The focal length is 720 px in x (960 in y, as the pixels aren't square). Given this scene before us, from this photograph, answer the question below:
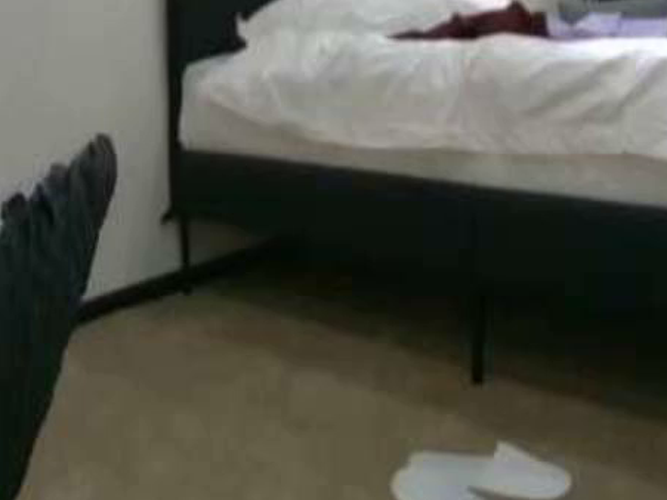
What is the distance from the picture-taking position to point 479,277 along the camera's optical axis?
1591 millimetres

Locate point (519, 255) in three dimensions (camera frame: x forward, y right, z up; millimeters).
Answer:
(1515, 392, -6)

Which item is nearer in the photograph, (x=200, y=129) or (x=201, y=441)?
(x=201, y=441)

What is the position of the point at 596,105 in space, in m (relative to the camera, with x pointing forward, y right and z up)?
(1.353, 0.503, 0.207)

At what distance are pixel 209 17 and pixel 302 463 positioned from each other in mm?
1196

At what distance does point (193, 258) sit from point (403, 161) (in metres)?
0.890

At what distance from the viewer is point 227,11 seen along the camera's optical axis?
2203 mm

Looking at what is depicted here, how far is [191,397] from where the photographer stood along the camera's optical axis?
1.603 m

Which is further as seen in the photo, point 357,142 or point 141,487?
point 357,142

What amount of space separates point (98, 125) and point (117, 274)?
0.329 meters

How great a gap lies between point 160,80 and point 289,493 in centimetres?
117.1

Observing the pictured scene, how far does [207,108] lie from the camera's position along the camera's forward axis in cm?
202.3

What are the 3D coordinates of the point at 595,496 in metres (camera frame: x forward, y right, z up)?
(1.218, 0.436, -0.305)

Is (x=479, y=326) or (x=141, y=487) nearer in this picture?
(x=141, y=487)

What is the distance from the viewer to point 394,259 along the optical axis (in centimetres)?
173.2

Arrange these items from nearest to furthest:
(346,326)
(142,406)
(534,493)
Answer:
(534,493), (142,406), (346,326)

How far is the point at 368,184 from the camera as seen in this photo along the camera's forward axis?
1715mm

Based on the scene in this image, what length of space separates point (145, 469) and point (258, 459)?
201 millimetres

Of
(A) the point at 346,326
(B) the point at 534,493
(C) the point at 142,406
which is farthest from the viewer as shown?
(A) the point at 346,326

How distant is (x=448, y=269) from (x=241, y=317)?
25.57 inches

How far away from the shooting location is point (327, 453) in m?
1.370

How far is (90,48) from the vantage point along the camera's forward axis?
6.295 feet

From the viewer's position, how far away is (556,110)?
1.400 m
